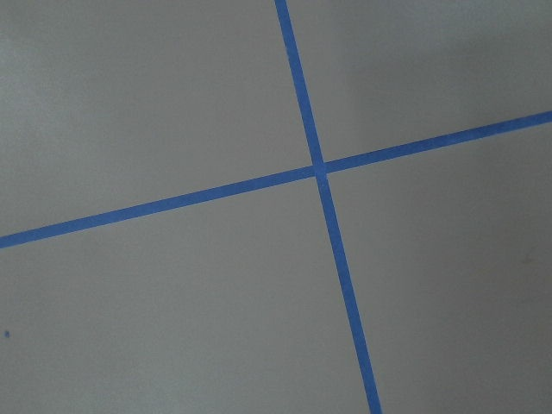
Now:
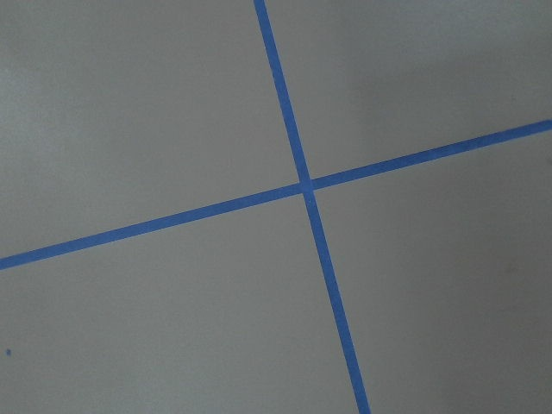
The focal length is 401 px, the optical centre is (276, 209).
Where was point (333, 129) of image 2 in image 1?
[349, 111]
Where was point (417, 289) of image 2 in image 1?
[431, 277]
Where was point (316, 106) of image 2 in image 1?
[331, 86]
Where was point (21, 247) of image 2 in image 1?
[22, 225]
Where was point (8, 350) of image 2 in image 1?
[6, 332]
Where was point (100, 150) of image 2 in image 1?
[105, 126]
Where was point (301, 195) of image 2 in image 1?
[314, 178]
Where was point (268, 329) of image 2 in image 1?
[277, 316]
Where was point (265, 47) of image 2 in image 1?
[280, 23]
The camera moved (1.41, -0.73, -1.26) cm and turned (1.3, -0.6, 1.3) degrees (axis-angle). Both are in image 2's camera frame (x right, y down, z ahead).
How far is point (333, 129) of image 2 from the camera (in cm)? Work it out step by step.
Same point in image 1: (349, 111)
Lens distortion: small
With the camera's turn undone = (349, 111) rotated by (-1.3, 0.6, -1.3) degrees = (351, 119)
Disparity in x = 351 - 333 = 18 px
Pixels from centre = 351 - 276 = 75 px
Depth = (focal length * move right - pixels from centre * move ahead) / disparity = (401 * 1.41 - 75 * (-1.26)) / 18 = (565.41 - (-94.5)) / 18 = 659.91 / 18 = 36.7 cm
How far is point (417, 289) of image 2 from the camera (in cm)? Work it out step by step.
Same point in image 1: (431, 277)
Lens distortion: small
With the camera's turn undone = (431, 277) rotated by (-1.3, 0.6, -1.3) degrees = (438, 283)
Disparity in x = 438 - 417 = 21 px
Pixels from centre = 438 - 276 = 162 px
Depth = (focal length * move right - pixels from centre * move ahead) / disparity = (401 * 1.41 - 162 * (-1.26)) / 21 = (565.41 - (-204.12)) / 21 = 769.53 / 21 = 36.6 cm
